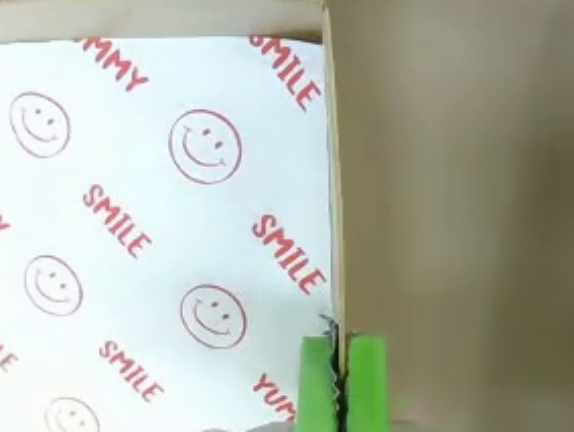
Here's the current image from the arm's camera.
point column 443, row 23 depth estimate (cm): 14.6
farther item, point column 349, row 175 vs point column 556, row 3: point column 349, row 175
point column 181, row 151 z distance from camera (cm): 15.8
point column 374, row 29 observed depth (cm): 15.0
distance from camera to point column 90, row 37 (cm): 15.6
